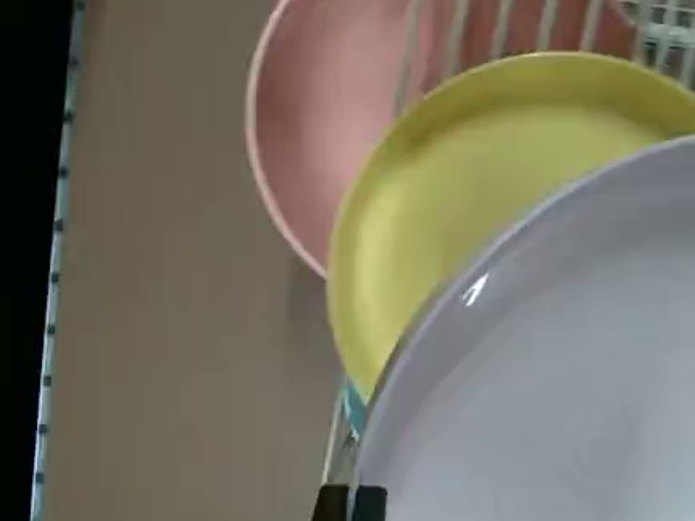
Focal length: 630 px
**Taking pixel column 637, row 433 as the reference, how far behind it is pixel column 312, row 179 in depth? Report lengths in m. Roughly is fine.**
Depth-wise, pixel column 312, row 179 exceeds pixel column 637, row 433 by 0.20 m.

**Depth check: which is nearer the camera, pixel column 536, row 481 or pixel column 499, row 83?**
Between pixel column 536, row 481 and pixel column 499, row 83, the lens is nearest to pixel column 536, row 481.

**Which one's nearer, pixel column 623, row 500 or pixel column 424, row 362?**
Between pixel column 424, row 362 and pixel column 623, row 500, the nearer to the camera turns out to be pixel column 424, row 362.

